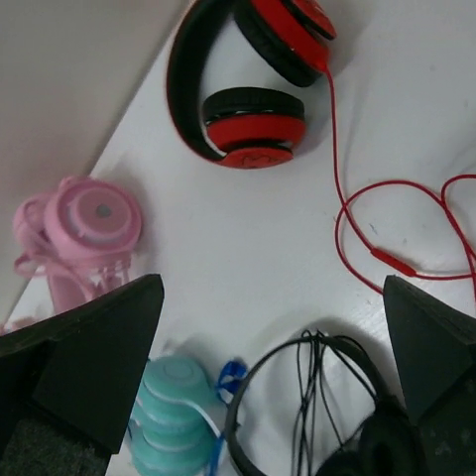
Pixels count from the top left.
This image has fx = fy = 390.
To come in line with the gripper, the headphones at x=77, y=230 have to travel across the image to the right.
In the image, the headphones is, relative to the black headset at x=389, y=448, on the left.
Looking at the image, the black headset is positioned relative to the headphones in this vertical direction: down.
